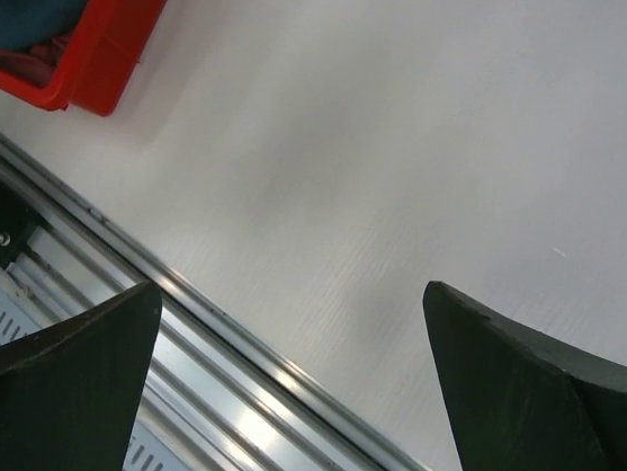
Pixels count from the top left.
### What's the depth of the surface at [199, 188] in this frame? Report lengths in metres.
Roughly 0.373 m from the viewpoint.

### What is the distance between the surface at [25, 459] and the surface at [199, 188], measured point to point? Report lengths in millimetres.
My estimate is 311 mm.

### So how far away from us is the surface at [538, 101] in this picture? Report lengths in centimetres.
Close to 31.7 cm.

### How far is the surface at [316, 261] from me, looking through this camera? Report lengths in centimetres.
Somewhere near 34.3 cm.

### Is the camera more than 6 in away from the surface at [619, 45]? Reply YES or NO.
YES.

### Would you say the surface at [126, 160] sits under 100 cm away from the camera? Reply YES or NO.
YES.

